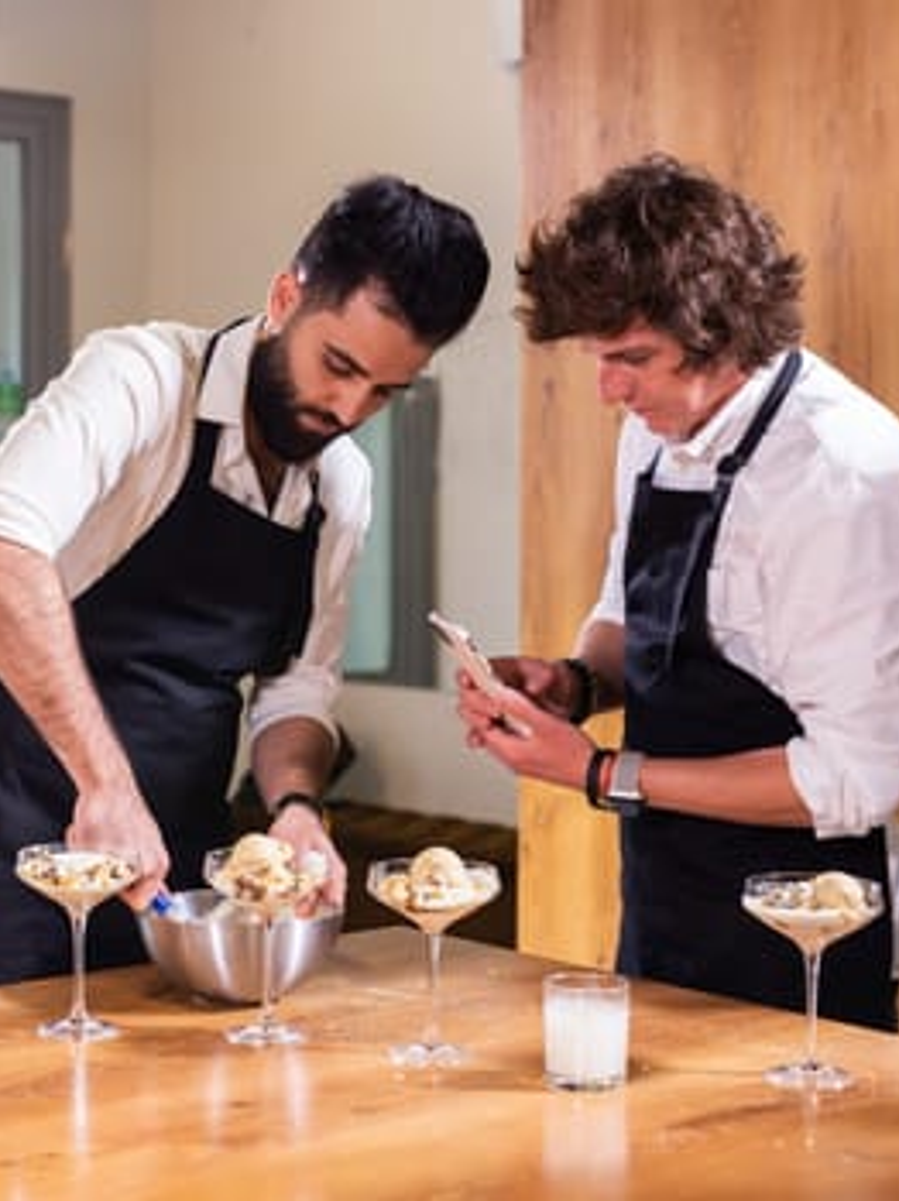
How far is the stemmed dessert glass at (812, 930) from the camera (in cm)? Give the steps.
Opposite edges: (808, 873), (817, 1092)
Physical size ≈ 20.7 cm
Size in the image = √((817 − 808)² + (1092 − 873)²) = 219 px
Focal length ≈ 2460 px
Distance from the camera = focal length × physical size / size in the image = 2460 × 20.7 / 219 = 232.5 cm
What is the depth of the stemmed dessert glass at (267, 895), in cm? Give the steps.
Opposite edges: (255, 833), (255, 1047)
Physical size ≈ 21.7 cm
Size in the image = 1047 − 833 = 214 px
Distance from the camera = focal length × physical size / size in the image = 2460 × 21.7 / 214 = 249.4 cm
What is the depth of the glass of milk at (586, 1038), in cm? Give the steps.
Opposite edges: (586, 971), (586, 1089)
Physical size ≈ 10.8 cm
Size in the image = 1089 − 971 = 118 px
Distance from the camera = focal length × physical size / size in the image = 2460 × 10.8 / 118 = 225.2 cm
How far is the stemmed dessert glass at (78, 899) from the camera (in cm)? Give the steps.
Opposite edges: (75, 849), (56, 1039)
Physical size ≈ 19.1 cm
Size in the image = √((75 − 56)² + (1039 − 849)²) = 191 px
Distance from the camera = focal length × physical size / size in the image = 2460 × 19.1 / 191 = 246.0 cm
